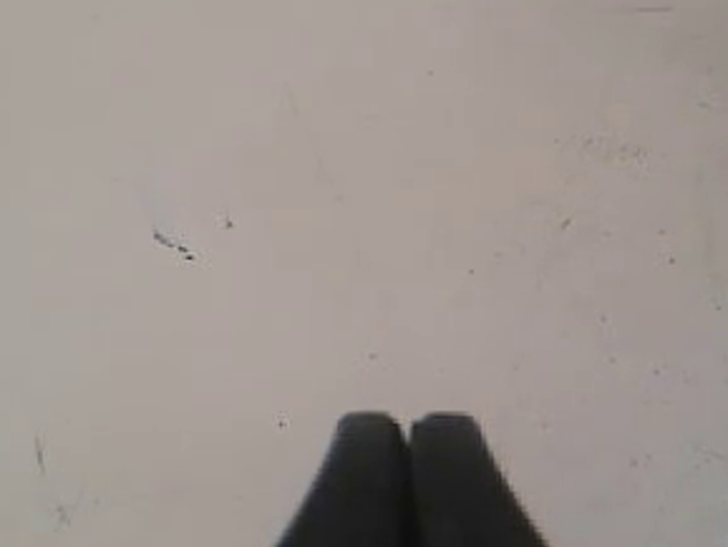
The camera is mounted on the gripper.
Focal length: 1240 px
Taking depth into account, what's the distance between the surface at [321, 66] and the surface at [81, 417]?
Roughly 152 millimeters
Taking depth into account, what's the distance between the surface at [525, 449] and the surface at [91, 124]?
Roughly 152 millimeters
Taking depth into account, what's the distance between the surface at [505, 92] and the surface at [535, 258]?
Roughly 76 millimeters
